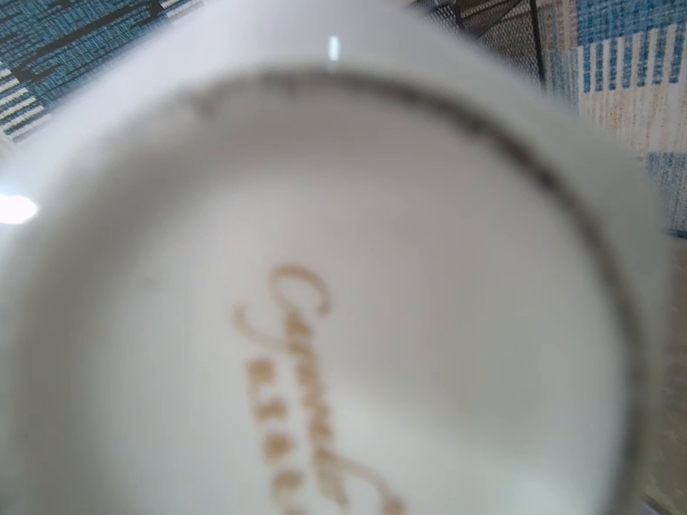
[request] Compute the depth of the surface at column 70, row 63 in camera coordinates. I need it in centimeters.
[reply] 48.9 cm
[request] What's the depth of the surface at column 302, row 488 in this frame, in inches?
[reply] 3.3 in
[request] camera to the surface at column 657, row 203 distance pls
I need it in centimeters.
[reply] 42.9 cm
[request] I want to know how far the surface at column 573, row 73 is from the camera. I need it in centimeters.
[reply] 42.2 cm
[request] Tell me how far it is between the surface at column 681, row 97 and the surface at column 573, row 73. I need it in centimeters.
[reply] 12.4 cm
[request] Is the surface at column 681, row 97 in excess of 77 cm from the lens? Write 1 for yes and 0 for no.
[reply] 0
